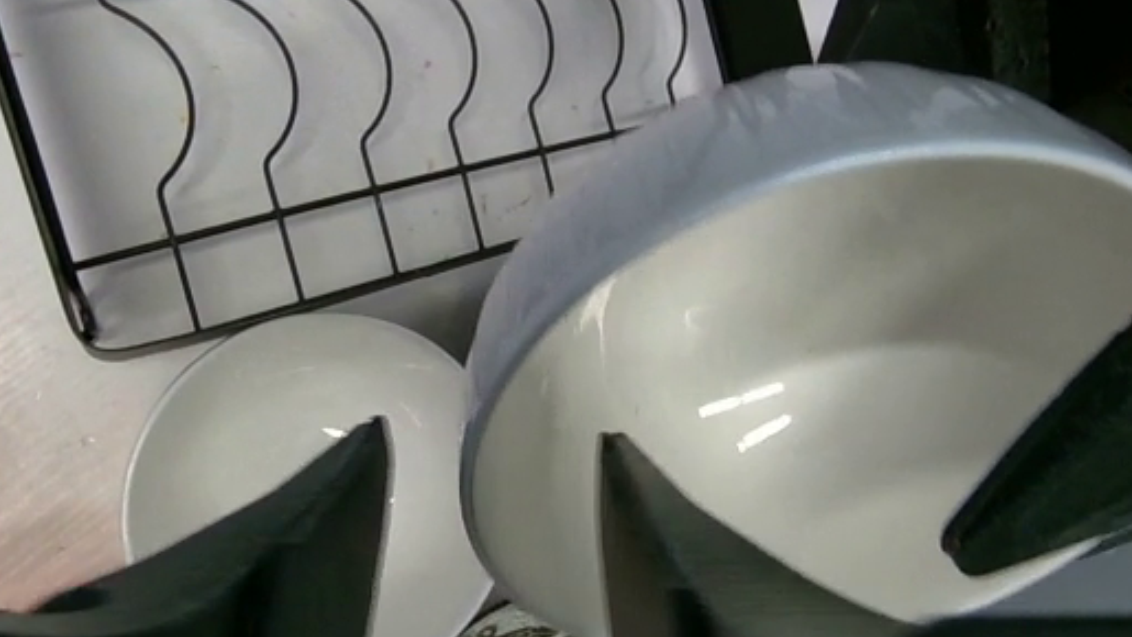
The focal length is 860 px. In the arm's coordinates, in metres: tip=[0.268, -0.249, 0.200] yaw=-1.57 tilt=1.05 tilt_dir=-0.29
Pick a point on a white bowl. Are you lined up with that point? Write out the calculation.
White bowl: at (289, 385)
Where the gripper would land if lowered straight down: (492, 447)
Offset right in the image ~ -0.005 m
Offset up in the image ~ 0.018 m
Image right, in the arm's axes = (cos(yaw), sin(yaw)) = (cos(-1.57), sin(-1.57)) = (0.001, -1.000)
Image up, in the arm's axes = (-sin(yaw), cos(yaw)) = (1.000, 0.001)
Move = offset right * image right + offset up * image up = -0.005 * (0.001, -1.000) + 0.018 * (1.000, 0.001) = (0.018, 0.005) m
Target = tip + move = (0.268, -0.249) + (0.018, 0.005) = (0.286, -0.244) m
Distance to move = sqrt(0.018**2 + 0.005**2) = 0.019 m
Lined up (within 0.02 m)? 0.019 < 0.02, so yes
